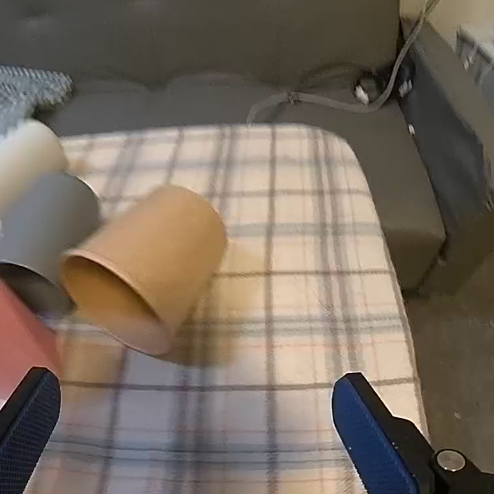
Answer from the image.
**To get the brown cup seen at x=137, y=278 to the plaid table cloth seen at x=206, y=445, which way does it have to go in the frame: down or up?**
Down.

**Which direction, right or left, gets the grey cup seen at x=56, y=212 over to the brown cup seen at x=137, y=278?**
Right.

**In the wrist camera's frame, what's the left/right, up/down and forward/back translation from the grey cup seen at x=56, y=212 to the plaid table cloth seen at x=206, y=445?**
Right 110 millimetres; down 150 millimetres; back 55 millimetres.

**Does the brown cup seen at x=137, y=278 measure narrower than 47 millimetres?**
No.

